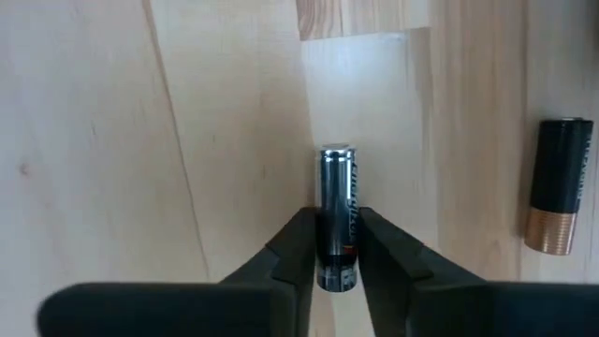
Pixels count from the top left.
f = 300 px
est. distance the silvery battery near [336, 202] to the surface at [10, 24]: 100 millimeters
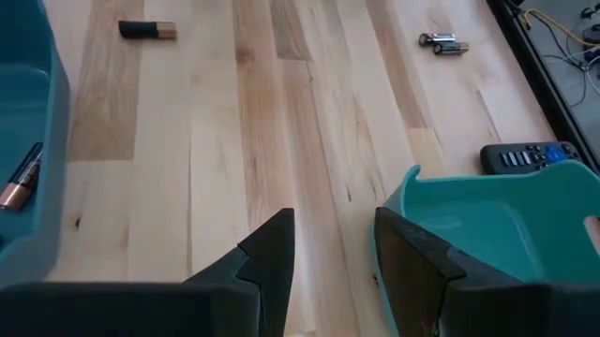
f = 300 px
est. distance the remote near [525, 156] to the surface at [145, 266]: 384 millimeters
